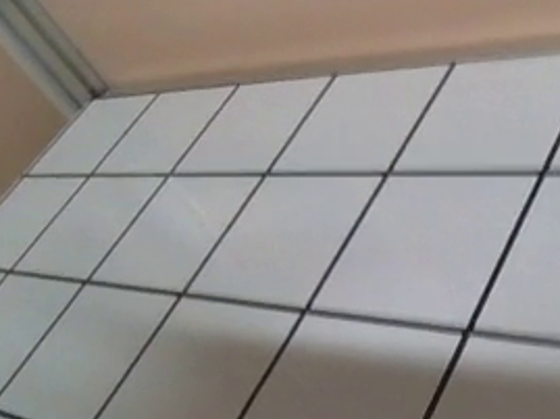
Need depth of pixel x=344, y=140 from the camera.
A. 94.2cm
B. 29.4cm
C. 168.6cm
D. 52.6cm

D

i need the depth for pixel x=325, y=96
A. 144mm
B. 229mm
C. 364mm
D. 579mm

D

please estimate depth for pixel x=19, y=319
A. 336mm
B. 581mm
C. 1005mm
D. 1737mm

B

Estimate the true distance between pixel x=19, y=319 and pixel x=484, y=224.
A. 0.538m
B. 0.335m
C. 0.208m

B

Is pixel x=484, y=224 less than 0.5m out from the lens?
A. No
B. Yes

B

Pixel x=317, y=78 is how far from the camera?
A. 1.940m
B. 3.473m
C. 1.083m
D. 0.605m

D

